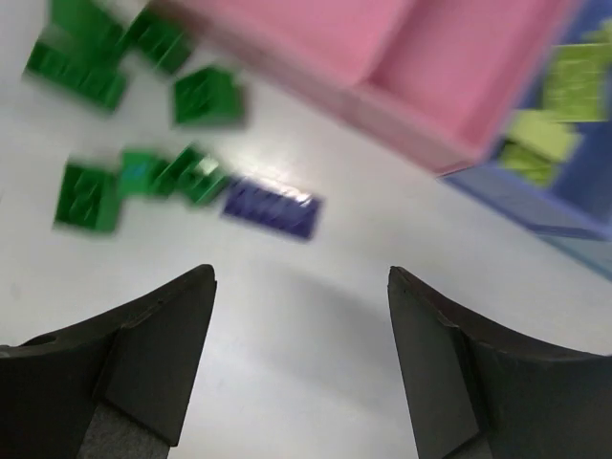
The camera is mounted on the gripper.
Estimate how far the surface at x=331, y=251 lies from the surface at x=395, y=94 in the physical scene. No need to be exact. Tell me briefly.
Straight-line distance, the surface at x=395, y=94 to the surface at x=331, y=251: 117mm.

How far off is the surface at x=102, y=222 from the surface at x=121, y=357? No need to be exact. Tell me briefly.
The surface at x=102, y=222 lies at a distance from the surface at x=121, y=357 of about 210mm.

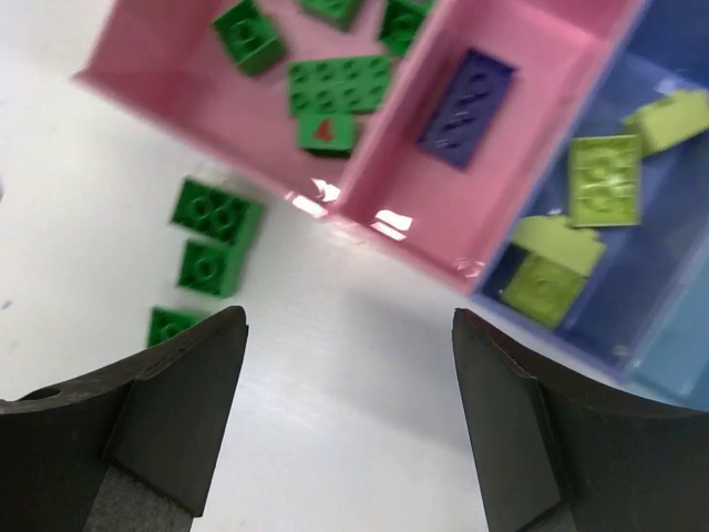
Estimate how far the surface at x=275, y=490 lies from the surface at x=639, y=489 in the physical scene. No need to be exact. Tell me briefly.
Straight-line distance, the surface at x=639, y=489 to the surface at x=275, y=490: 281mm.

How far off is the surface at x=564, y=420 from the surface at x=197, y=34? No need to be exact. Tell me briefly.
The surface at x=564, y=420 lies at a distance from the surface at x=197, y=34 of about 301mm.

